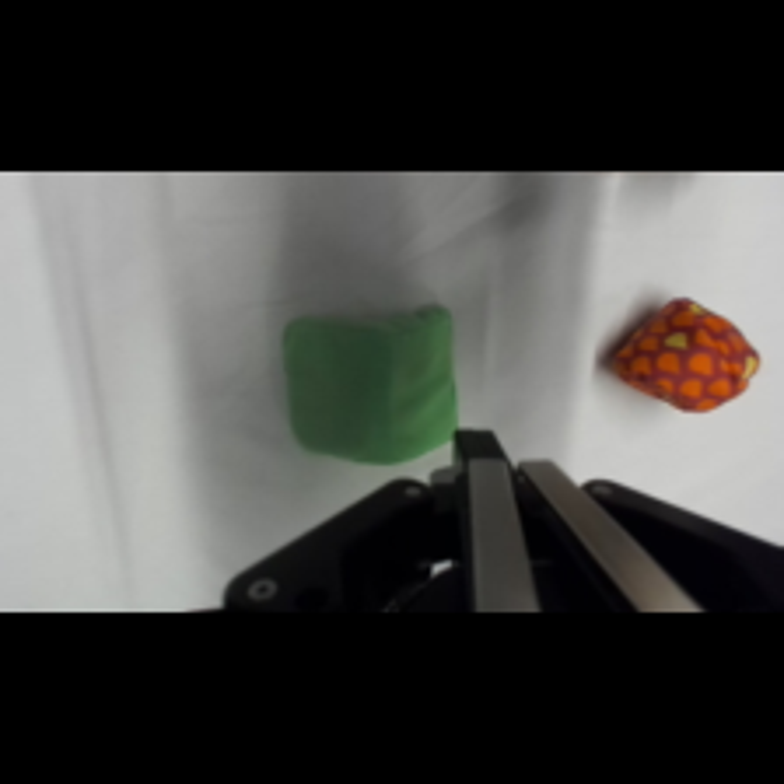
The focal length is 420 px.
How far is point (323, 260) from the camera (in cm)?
23.6
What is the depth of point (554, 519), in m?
0.095
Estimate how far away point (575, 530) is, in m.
0.089
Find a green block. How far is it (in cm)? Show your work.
Position in the image: (362, 390)
Edge pixels: (288, 396), (452, 383)
Span in the image = sqrt((452 - 288)^2 + (396 - 383)^2) = 165 px
True span ≈ 9.5 cm
Distance from the camera = focal length * true span / span in the image = 420 * 9.5 / 165 = 24.2 cm
